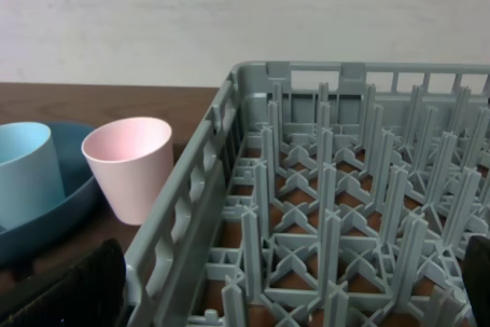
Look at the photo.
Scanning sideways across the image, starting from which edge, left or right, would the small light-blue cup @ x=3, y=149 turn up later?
right
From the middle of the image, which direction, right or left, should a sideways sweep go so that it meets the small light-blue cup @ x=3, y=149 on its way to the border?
left
